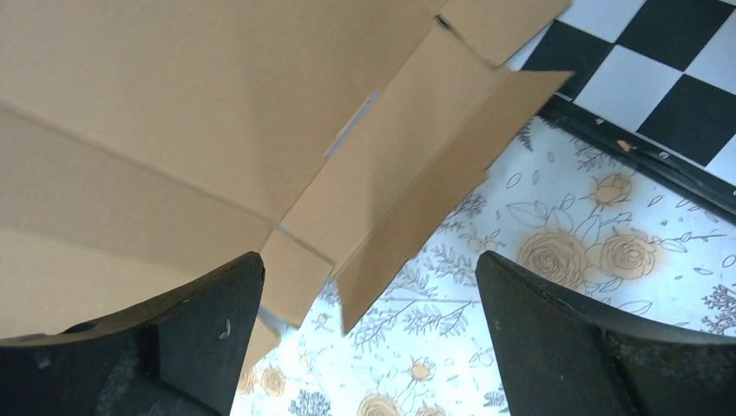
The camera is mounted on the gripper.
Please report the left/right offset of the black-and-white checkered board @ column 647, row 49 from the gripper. Right by 0.147m.
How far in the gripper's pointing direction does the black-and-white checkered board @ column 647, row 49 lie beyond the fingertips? 0.111m.
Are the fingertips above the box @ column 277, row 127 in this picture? No.
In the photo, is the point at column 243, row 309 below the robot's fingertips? Yes.
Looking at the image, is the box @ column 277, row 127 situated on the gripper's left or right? Left.
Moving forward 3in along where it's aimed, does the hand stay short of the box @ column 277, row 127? Yes.
